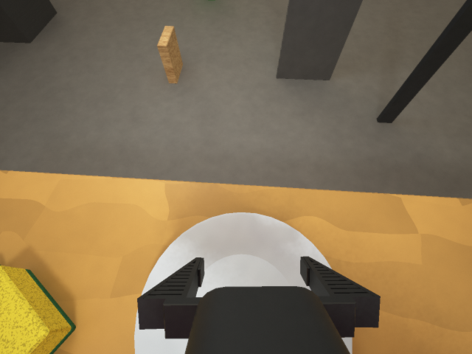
The sponge lies to the gripper's left.
The arm's lateral step to align the jaws with the point at (4, 288) is 22 cm to the left.
The in-plane displacement between the gripper axis and the point at (236, 269) amounts to 1 cm to the left and 4 cm down.
The straight-line distance between the gripper tips and the point at (236, 222) is 8 cm.
Looking through the wrist camera, the vertical separation between the gripper's forward line and the sponge is 5 cm down.
The estimated depth of the sponge from the camera is 19 cm.
The forward distance from the fingertips along the gripper's axis to the point at (236, 269) is 6 cm.
